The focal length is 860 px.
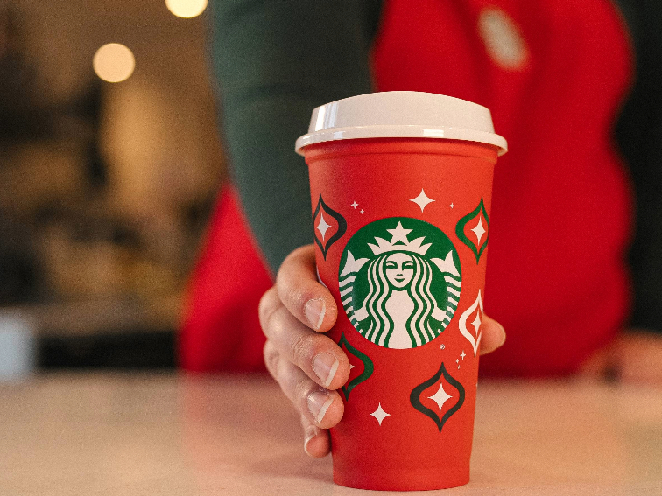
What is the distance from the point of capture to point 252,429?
631 mm

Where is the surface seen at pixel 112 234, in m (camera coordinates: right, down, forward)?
(-1.18, -0.08, 4.78)

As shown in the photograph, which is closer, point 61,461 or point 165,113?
point 61,461

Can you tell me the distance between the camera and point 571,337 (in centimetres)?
99

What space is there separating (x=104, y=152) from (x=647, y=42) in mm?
4113

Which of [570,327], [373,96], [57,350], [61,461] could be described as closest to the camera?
[373,96]

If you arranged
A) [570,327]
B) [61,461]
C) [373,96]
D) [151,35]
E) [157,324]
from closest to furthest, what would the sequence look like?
1. [373,96]
2. [61,461]
3. [570,327]
4. [157,324]
5. [151,35]

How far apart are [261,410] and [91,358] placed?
197cm

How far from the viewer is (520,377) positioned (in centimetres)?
100

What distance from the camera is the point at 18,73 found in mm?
3367

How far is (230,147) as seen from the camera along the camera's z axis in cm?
65

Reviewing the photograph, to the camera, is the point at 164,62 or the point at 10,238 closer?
the point at 10,238

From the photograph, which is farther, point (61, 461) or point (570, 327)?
point (570, 327)

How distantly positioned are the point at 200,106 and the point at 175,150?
1.85ft

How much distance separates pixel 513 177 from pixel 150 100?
5.93 m

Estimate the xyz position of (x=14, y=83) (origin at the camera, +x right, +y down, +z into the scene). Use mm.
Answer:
(-1213, -635, 3380)

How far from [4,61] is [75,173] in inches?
58.1

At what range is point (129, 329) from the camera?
2.87 m

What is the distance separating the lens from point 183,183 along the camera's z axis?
700cm

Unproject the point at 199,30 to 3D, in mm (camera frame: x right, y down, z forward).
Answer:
(-920, -1530, 6038)

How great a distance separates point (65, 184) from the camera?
4561 mm

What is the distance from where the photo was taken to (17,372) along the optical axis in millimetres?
2224

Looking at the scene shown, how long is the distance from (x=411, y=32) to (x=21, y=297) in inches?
109
